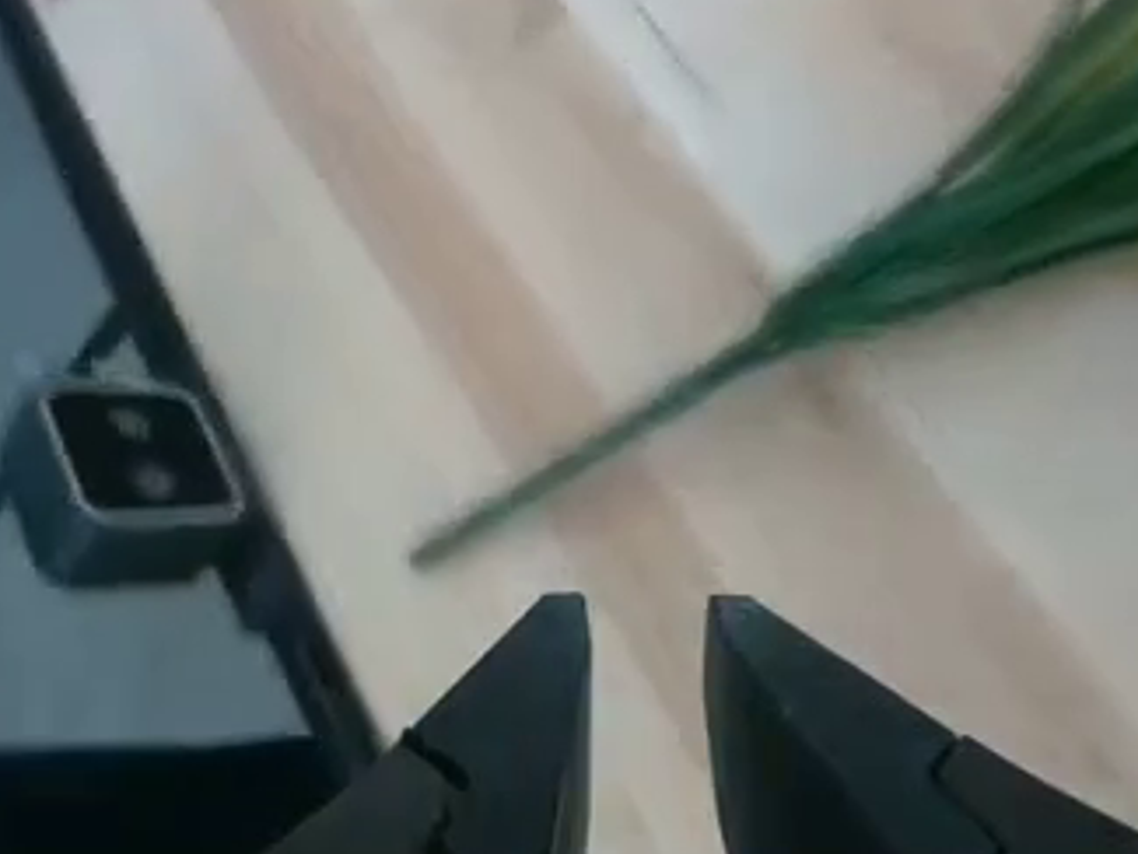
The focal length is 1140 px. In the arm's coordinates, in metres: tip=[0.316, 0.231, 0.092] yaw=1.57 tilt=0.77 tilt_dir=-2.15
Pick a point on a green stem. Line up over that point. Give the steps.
Green stem: at (758, 348)
Going straight down, the gripper lands at: (1007, 590)
Gap right in the picture ≈ -0.042 m
Gap up in the picture ≈ 0.043 m
Picture right, in the arm's axes = (cos(yaw), sin(yaw)) = (cos(1.57), sin(1.57)) = (0.001, 1.000)
Picture up, in the arm's axes = (-sin(yaw), cos(yaw)) = (-1.000, 0.001)
Move = gap right · picture right + gap up · picture up = -0.042 · (0.001, 1.000) + 0.043 · (-1.000, 0.001) = (-0.043, -0.042) m
Target = tip + move = (0.316, 0.231) + (-0.043, -0.042) = (0.273, 0.189) m
Distance to move = √((-0.043)² + (-0.042)²) = 0.060 m
Already lined up (within 0.02 m)? 0.060 ≥ 0.02, so no
